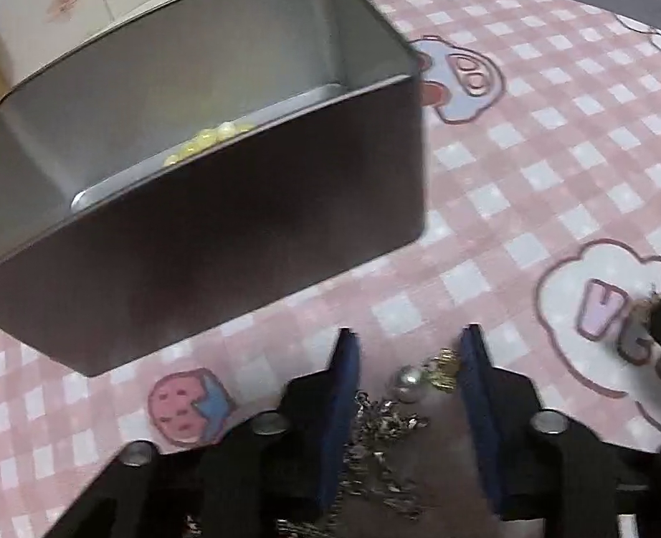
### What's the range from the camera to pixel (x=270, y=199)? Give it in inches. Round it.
4 inches.

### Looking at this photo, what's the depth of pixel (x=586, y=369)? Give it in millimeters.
113 millimeters.

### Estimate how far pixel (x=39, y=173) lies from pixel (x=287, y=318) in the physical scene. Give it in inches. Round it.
5 inches.

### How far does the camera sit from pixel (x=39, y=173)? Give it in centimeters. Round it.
16 centimeters.

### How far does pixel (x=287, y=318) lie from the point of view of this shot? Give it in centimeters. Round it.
14 centimeters.

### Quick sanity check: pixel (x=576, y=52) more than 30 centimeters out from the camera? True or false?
False.

